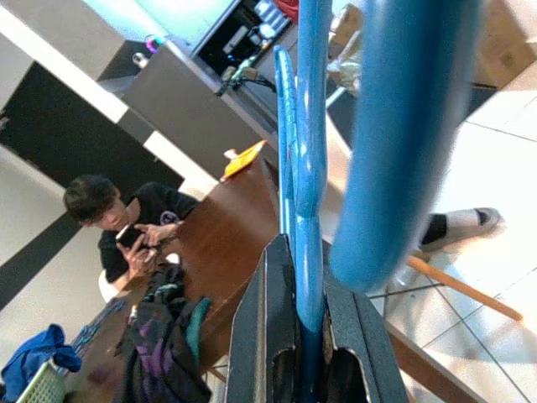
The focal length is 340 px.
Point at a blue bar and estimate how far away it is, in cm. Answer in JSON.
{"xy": [418, 41], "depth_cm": 4.1}
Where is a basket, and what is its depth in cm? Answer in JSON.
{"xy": [45, 388], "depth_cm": 78.7}
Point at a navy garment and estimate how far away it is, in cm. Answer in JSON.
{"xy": [44, 346], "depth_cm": 84.7}
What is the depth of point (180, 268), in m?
0.745
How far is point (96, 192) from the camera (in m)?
1.224
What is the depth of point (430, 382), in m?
0.591
